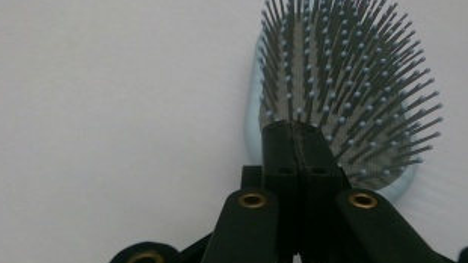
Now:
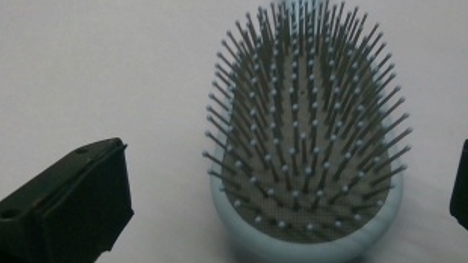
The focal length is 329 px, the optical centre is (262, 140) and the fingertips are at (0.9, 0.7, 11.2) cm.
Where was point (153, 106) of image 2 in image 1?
[176, 74]
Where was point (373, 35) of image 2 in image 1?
[391, 14]
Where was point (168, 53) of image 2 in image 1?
[188, 26]
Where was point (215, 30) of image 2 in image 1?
[233, 7]
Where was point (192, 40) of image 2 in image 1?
[211, 14]
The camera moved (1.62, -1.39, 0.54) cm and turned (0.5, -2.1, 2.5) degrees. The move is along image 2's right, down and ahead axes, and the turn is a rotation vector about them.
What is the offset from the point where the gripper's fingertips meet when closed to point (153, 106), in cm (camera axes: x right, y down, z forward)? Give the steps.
Same point in image 1: (176, 74)
Lens distortion: small
Without the rotation = (176, 74) rotated by (-0.5, 2.1, -2.5) degrees = (186, 81)
Disparity in x = 186 - 153 = 33 px
Pixels from centre = 186 - 262 = -76 px
Depth = (focal length * move right - pixels from centre * move ahead) / disparity = (329 * 1.62 - (-76) * 0.54) / 33 = (532.98 - (-41.04)) / 33 = 574.02 / 33 = 17.4 cm
Right of the camera = (x - centre x) * depth / focal length = (153 - 262) * 17.4 / 329 = -5.8 cm
Down from the camera = (y - centre y) * depth / focal length = (106 - 140) * 17.4 / 329 = -1.8 cm
From the fingertips = (right, down, depth) - fingertips = (-5.8, -1.8, 17.4) - (0.9, 0.7, 11.2) = (-6.7, -2.5, 6.2) cm
Between the fingers? no
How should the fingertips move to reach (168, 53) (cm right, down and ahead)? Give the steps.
Same point in image 1: (188, 26)
Lens distortion: small
Without the rotation = (188, 26) rotated by (-0.5, 2.1, -2.5) degrees = (196, 33)
Disparity in x = 196 - 168 = 28 px
Pixels from centre = 196 - 262 = -66 px
Depth = (focal length * move right - pixels from centre * move ahead) / disparity = (329 * 1.62 - (-66) * 0.54) / 28 = (532.98 - (-35.64)) / 28 = 568.62 / 28 = 20.3 cm
Right of the camera = (x - centre x) * depth / focal length = (168 - 262) * 20.3 / 329 = -5.8 cm
Down from the camera = (y - centre y) * depth / focal length = (53 - 140) * 20.3 / 329 = -5.4 cm
From the fingertips = (right, down, depth) - fingertips = (-5.8, -5.4, 20.3) - (0.9, 0.7, 11.2) = (-6.7, -6.1, 9.1) cm
Between the fingers? no
